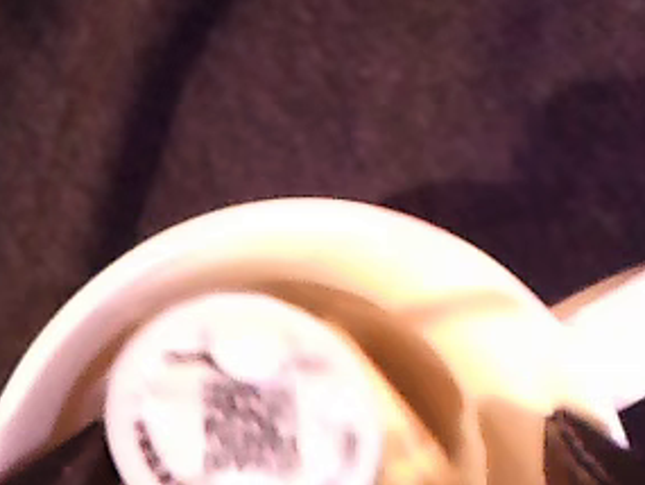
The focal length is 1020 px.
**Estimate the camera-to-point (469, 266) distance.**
5 in

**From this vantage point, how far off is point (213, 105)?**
8 in

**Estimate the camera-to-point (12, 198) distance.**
8 in

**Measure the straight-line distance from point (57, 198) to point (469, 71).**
4 in

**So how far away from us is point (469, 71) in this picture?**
8 in

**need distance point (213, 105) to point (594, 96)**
3 in

